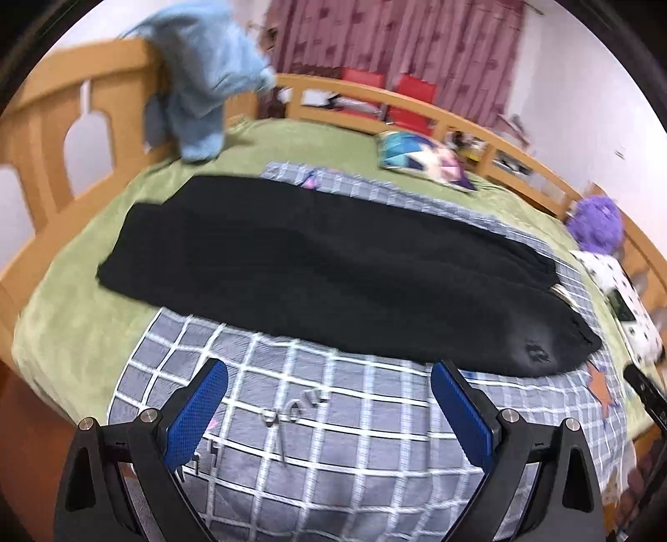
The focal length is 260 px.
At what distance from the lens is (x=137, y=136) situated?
0.417 meters

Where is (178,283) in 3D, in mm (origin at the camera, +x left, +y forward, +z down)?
(189, 282, -8)

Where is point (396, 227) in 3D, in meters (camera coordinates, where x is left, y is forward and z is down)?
(-0.128, 0.470, -0.120)

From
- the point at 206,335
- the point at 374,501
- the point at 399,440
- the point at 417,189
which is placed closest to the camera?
the point at 374,501

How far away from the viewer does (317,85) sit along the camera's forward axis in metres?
0.837

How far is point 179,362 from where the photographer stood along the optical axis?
227 millimetres

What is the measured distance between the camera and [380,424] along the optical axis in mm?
227

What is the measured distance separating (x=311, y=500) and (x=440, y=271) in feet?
1.150

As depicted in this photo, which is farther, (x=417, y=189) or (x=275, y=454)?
(x=417, y=189)

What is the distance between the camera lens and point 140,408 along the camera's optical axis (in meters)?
0.179

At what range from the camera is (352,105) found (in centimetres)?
155.6

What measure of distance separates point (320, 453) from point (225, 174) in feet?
2.004

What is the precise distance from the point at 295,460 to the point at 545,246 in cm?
99.3

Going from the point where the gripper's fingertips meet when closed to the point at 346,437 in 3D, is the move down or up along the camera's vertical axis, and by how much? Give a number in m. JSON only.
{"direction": "down", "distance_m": 0.104}

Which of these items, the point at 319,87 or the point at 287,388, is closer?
the point at 287,388

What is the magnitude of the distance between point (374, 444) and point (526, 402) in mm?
245

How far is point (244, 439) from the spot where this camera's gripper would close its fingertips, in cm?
14.2

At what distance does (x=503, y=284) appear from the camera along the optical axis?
38.8 cm

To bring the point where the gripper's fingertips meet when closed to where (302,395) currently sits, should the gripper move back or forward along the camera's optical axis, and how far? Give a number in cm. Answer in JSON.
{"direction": "forward", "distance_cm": 10.4}

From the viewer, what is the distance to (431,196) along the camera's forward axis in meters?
0.687

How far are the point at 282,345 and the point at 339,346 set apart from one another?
63mm

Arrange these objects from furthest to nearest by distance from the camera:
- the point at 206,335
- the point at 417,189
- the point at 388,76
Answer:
the point at 388,76, the point at 417,189, the point at 206,335

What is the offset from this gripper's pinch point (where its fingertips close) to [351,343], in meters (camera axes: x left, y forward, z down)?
(-0.024, 0.153, 0.025)

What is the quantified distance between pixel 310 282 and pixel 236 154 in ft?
1.895

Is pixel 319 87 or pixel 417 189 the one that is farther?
pixel 319 87

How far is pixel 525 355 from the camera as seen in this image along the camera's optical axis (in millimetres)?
315

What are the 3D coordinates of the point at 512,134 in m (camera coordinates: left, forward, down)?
(-1.577, 1.472, -1.339)
